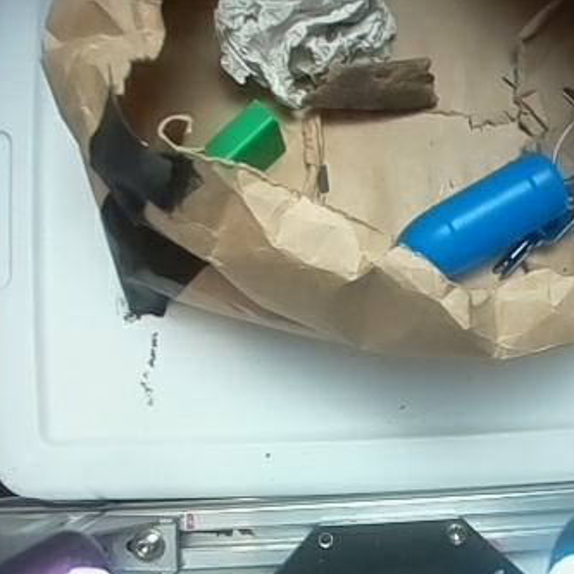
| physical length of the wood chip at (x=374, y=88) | 64 millimeters |
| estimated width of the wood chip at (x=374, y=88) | 22 millimeters |
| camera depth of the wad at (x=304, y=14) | 264 millimeters |
